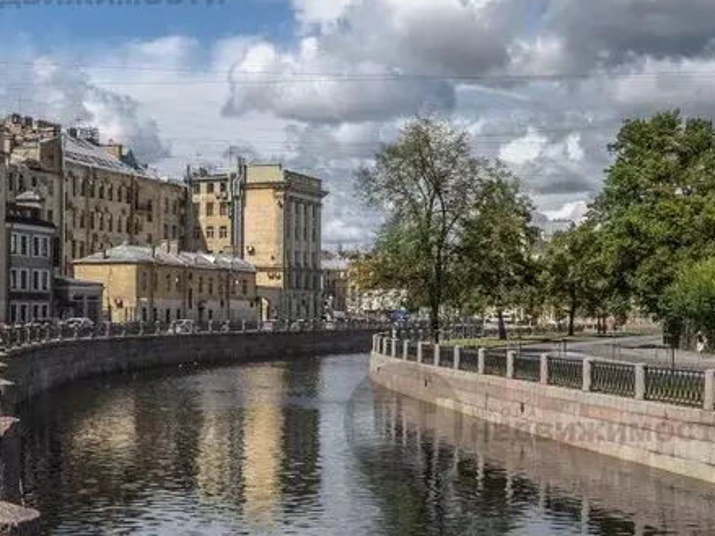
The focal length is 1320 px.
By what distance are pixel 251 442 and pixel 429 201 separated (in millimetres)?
39526

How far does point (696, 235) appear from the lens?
76755mm

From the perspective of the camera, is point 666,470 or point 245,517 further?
point 666,470

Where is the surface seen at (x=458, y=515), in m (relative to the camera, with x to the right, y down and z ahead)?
(1.96, 4.85, 26.35)

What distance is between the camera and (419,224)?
249ft

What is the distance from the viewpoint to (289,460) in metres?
34.9

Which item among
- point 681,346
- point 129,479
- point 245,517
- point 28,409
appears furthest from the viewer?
point 681,346

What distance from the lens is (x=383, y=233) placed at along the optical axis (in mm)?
76529

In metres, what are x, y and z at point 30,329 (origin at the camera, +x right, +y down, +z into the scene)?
(-16.22, 3.07, 64.68)

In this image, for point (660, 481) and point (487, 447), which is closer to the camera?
point (660, 481)

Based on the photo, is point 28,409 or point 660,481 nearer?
point 660,481

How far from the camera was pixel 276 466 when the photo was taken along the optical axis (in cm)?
3335

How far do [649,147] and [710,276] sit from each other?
17178 mm

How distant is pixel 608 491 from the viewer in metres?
29.4

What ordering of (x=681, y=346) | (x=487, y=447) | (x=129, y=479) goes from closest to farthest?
(x=129, y=479) → (x=487, y=447) → (x=681, y=346)

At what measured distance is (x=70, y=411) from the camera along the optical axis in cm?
4885

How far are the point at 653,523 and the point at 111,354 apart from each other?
53.6m

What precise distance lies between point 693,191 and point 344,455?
48.5 meters

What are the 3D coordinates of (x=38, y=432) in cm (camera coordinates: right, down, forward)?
(-996, 512, 4089)

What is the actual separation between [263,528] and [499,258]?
177 feet

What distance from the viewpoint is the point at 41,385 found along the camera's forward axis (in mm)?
57002

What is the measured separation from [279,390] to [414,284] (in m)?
18.1

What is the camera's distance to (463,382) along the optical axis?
49.4 m
